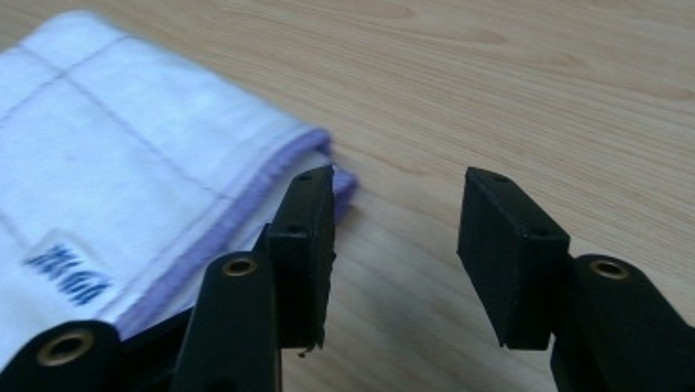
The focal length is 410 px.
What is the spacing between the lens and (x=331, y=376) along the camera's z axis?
0.116 m

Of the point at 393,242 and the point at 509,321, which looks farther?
the point at 393,242

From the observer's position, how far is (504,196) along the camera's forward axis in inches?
3.29

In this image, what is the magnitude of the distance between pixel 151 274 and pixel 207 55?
0.125m

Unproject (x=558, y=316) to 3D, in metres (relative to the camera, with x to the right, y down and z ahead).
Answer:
(0.037, 0.021, 0.071)

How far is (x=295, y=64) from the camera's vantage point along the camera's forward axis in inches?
7.53

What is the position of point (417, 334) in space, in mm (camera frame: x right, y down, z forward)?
(21, 41, 121)

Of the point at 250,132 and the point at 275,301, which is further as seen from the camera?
the point at 250,132

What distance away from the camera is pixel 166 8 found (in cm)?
22.2

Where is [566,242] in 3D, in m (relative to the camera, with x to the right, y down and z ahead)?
(0.038, 0.008, 0.069)

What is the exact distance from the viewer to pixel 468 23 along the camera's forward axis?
20.5 cm

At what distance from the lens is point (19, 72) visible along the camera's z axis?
152mm

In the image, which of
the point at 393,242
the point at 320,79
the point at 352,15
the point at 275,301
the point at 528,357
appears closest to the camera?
the point at 275,301

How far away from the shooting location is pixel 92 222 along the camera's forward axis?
0.121 meters

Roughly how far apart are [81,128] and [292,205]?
3.95 inches

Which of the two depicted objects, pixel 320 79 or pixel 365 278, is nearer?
pixel 365 278

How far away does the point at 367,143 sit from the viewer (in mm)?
162

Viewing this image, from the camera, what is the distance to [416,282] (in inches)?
5.13

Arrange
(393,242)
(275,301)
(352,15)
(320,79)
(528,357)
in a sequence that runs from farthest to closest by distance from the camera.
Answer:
(352,15) → (320,79) → (393,242) → (528,357) → (275,301)

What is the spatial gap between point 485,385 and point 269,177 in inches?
3.38

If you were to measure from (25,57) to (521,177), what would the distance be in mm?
193

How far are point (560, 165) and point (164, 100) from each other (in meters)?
0.148

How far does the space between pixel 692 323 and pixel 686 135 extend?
0.265 ft
